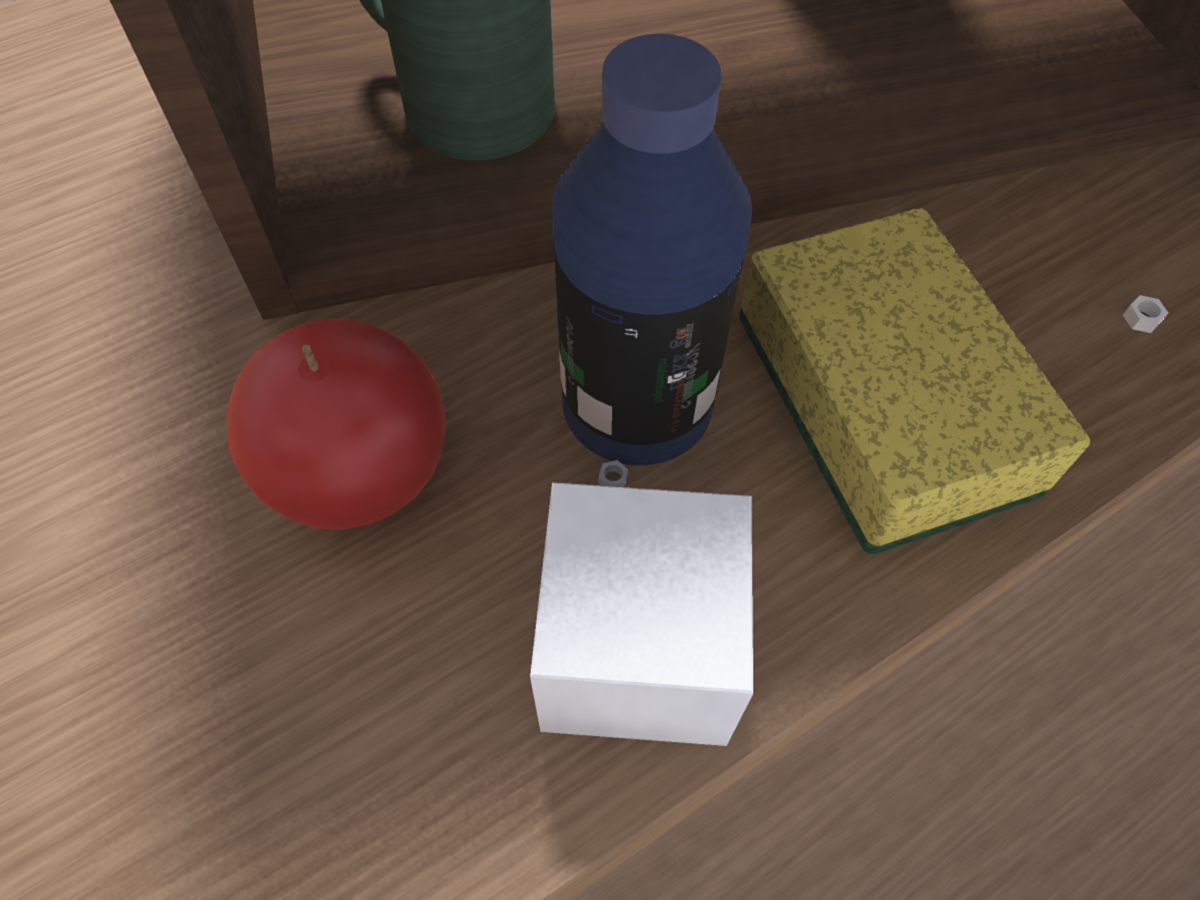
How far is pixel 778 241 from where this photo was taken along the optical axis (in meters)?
0.407

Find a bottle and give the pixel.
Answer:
(648, 255)

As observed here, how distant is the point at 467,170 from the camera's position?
0.407 m

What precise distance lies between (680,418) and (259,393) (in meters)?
0.138

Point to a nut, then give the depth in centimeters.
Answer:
[613,468], 34.6 centimeters

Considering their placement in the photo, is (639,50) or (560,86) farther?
(560,86)

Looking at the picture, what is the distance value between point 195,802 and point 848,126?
37.1 centimetres

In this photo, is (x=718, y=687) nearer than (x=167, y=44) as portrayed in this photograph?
Yes

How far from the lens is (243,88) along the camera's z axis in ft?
1.219

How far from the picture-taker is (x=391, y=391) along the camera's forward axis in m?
0.295

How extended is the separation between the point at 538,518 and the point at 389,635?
65 millimetres

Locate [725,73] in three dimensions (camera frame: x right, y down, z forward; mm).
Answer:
(59, -176, 441)

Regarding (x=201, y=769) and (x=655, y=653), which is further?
(x=201, y=769)

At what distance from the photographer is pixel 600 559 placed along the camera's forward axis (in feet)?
0.873

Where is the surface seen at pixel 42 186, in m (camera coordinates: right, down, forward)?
(-0.249, -0.118, 0.421)

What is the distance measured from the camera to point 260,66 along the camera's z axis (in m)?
0.439

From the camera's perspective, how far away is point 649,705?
264 millimetres

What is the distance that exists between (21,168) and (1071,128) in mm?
474

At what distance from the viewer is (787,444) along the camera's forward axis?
0.355 meters
